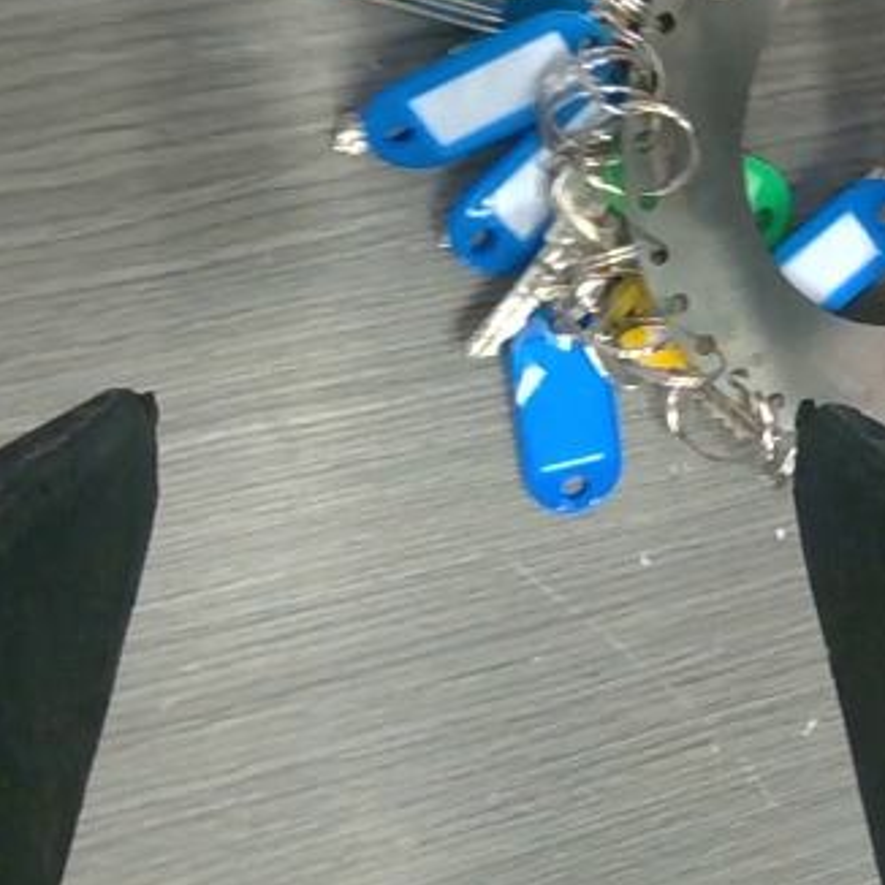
[request] A person faces the camera. To push the blue tag located at column 454, row 104 toward the blue-tagged key located at column 848, row 245, which way should they slide it, their right or left?
[reply] Left
[request] Does a tool sliding straight from the blue-tagged key located at column 848, row 245 to the blue tag located at column 454, row 104 move toward the image's right edge?
[reply] No
[request] Counting pixel rows from the top of the image, which of the blue tag located at column 454, row 104 or the blue-tagged key located at column 848, row 245 has the higher row index?
[reply] The blue-tagged key
